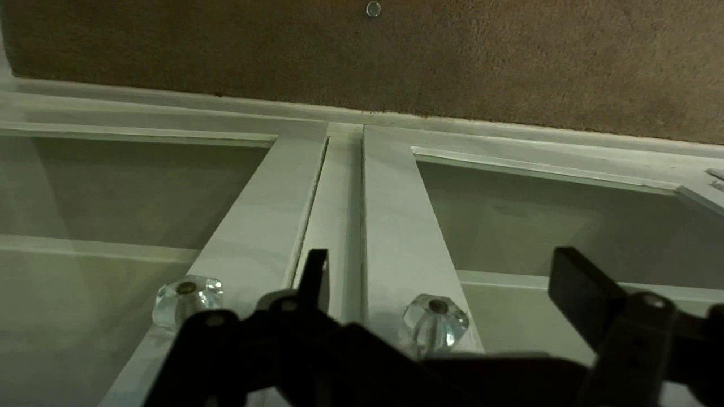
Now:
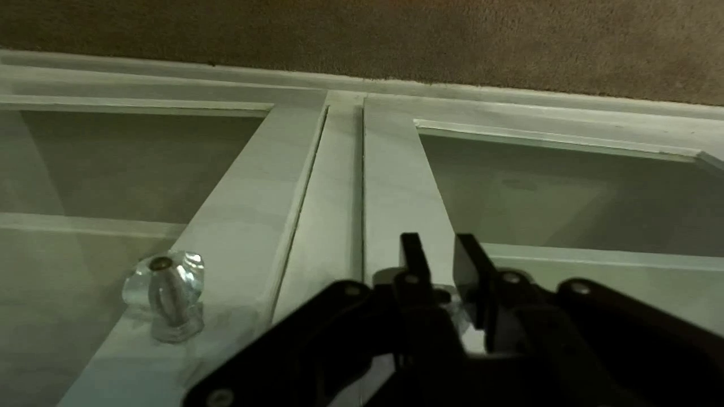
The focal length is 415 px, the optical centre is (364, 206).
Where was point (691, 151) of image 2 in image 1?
[671, 185]
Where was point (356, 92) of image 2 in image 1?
[355, 124]
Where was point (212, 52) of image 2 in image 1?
[219, 84]
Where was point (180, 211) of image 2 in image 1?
[188, 236]
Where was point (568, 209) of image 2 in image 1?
[557, 238]
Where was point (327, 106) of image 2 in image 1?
[327, 137]
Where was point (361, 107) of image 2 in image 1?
[360, 139]
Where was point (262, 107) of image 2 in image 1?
[267, 138]
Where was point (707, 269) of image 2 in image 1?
[683, 299]
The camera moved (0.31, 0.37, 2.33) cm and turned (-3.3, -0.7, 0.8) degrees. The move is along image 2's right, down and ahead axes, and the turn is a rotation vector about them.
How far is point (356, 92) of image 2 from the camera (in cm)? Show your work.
In image 1: (355, 124)
Lens distortion: small
Corrected for the turn = (355, 124) rotated by (3.3, 0.7, -0.8) degrees = (359, 99)
Disparity in y = 99 - 92 = 7 px, too small to triangulate
Depth ~ 59.5 cm
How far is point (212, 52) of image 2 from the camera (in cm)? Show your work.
In image 1: (219, 84)
Lens distortion: small
Corrected for the turn = (219, 84) rotated by (3.3, 0.7, -0.8) degrees = (220, 60)
Disparity in x = 220 - 212 = 8 px, too small to triangulate
Depth ~ 62.7 cm
